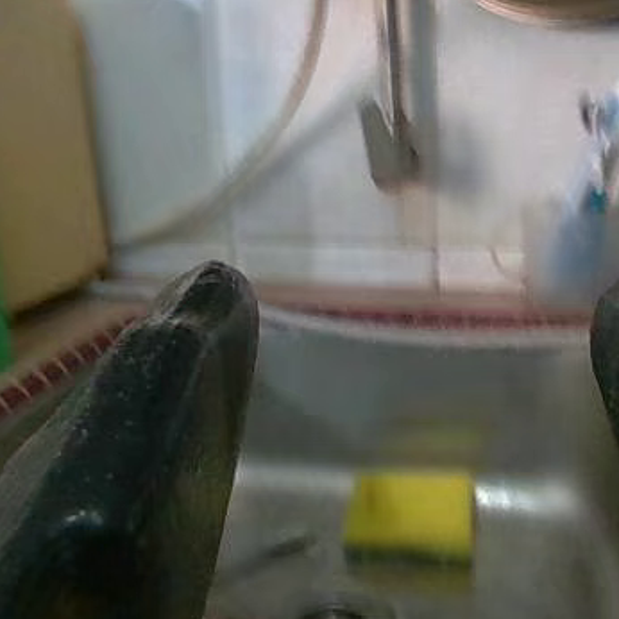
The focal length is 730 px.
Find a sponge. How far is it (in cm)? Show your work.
Position in the image: (407, 514)
Edge pixels: (347, 506), (475, 520)
Span in pixels = sqrt((475 - 347)^2 + (520 - 506)^2) = 129 px
True span ≈ 9.8 cm
Distance from the camera = focal length * true span / span in pixels = 730 * 9.8 / 129 = 55.5 cm
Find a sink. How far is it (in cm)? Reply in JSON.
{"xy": [326, 532], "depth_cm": 56.2}
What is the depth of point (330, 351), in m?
0.571
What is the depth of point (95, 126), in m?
0.674
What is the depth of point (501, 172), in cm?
59.8
